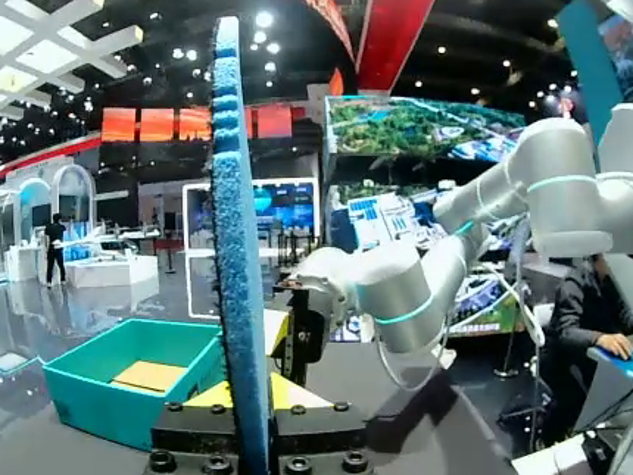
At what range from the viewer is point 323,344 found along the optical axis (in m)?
0.317

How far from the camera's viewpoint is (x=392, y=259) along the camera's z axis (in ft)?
1.412

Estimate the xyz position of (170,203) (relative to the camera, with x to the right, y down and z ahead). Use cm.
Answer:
(-301.5, -75.0, 595.9)

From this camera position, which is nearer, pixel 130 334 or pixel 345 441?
pixel 345 441

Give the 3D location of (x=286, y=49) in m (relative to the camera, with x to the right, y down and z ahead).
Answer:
(-0.399, -3.210, 4.589)

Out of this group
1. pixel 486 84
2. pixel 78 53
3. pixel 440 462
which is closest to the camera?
pixel 440 462

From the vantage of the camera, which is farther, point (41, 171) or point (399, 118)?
point (41, 171)

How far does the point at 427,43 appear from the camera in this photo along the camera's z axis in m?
4.062

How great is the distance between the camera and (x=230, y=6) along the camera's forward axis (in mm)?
3484

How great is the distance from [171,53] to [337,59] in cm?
290.7

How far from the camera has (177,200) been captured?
5.978 metres

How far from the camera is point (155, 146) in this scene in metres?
5.839

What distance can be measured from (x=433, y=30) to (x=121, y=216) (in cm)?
693.3

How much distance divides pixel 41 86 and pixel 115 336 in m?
7.013

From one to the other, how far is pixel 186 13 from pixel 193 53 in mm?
1021

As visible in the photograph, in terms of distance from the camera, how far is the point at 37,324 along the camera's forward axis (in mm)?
2793

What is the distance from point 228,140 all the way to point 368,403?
0.716 metres

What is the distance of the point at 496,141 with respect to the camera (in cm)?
243.6

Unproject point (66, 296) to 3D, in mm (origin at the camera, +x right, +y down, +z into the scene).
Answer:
(-4106, 914, 3887)

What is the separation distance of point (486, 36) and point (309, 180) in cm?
421.5

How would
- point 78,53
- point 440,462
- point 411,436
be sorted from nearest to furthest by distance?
point 440,462
point 411,436
point 78,53

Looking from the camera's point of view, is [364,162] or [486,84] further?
[486,84]

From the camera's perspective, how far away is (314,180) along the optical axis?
578.5 centimetres
